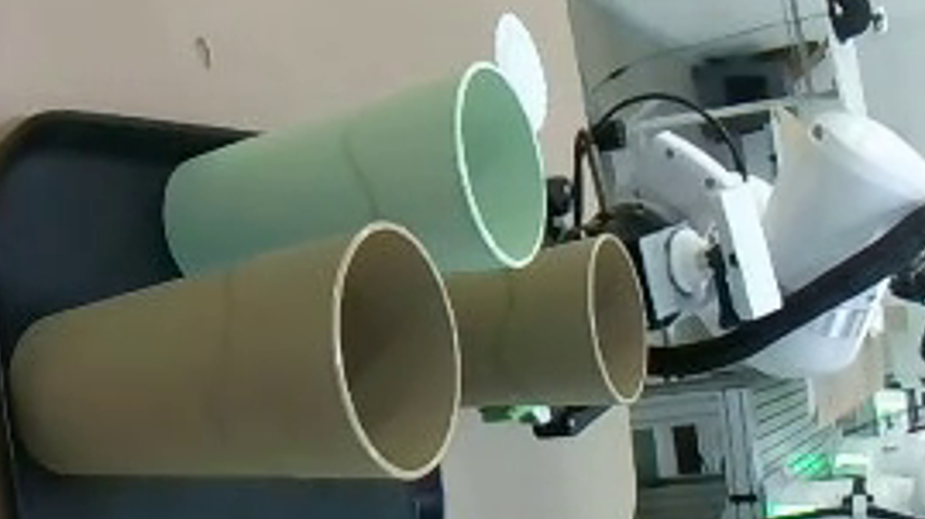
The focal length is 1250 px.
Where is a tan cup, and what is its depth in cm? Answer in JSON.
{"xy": [300, 359], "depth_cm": 38.7}
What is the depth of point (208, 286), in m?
0.427
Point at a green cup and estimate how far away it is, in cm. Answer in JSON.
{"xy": [438, 159], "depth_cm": 47.7}
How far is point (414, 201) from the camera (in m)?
0.489
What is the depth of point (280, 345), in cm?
39.2
